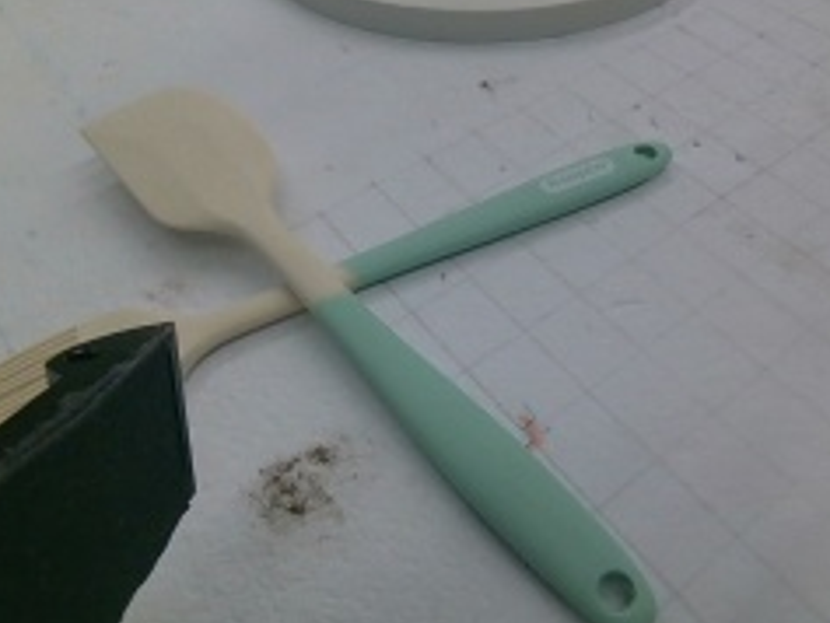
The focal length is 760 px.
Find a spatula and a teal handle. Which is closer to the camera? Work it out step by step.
Spatula: at (183, 148), depth ≈ 22.1 cm
Teal handle: at (527, 505), depth ≈ 16.1 cm
Compare the depths: 16.1 < 22.1
Answer: teal handle
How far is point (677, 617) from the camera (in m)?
0.153
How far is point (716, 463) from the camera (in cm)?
17.4
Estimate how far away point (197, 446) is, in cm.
17.8
